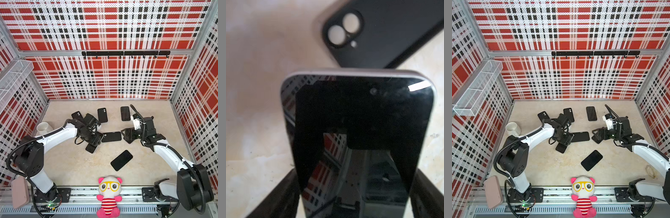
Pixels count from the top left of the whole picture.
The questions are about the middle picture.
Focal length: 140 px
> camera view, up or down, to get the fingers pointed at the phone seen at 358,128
up
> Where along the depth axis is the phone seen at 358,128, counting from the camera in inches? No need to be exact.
3
